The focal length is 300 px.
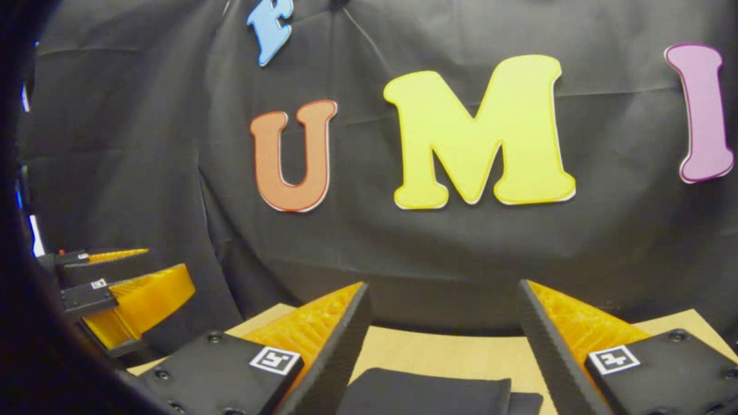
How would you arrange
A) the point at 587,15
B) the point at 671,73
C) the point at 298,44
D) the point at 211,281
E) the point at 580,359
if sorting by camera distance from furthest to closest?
the point at 211,281, the point at 298,44, the point at 587,15, the point at 671,73, the point at 580,359

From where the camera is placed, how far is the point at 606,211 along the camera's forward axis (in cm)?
40.4

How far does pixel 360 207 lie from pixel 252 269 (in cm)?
53.2

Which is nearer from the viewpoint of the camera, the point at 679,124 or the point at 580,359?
the point at 580,359

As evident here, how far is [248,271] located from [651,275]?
44.18 inches

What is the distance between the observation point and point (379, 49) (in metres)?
0.63

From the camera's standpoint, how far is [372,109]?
2.124 feet

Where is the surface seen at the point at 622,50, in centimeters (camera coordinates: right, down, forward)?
(47.5, -33.9, 32.8)

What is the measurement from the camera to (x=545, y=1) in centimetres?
40.6

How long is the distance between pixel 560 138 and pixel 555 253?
251mm

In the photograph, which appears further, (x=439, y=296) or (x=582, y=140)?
(x=439, y=296)

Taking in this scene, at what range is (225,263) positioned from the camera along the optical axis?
3.108 ft

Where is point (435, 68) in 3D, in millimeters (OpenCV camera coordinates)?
(132, -339, 558)

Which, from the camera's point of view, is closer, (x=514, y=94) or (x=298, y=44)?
(x=514, y=94)

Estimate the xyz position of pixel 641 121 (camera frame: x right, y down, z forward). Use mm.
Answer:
(475, -160, 330)

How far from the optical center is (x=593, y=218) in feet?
1.38

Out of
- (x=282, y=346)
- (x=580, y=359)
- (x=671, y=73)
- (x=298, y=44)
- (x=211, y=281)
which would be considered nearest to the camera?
(x=580, y=359)

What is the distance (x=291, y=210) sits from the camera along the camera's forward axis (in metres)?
0.79

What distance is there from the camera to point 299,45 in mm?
737

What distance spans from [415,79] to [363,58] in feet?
0.58

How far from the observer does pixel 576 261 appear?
45.2 cm

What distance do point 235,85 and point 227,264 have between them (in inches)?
26.14

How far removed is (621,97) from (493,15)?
14.01 inches
